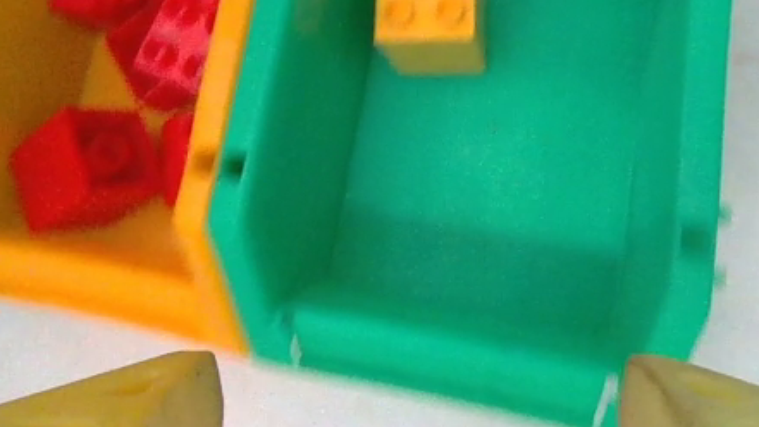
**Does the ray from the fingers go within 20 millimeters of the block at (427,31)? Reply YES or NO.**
YES

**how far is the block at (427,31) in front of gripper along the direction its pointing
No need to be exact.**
5 inches

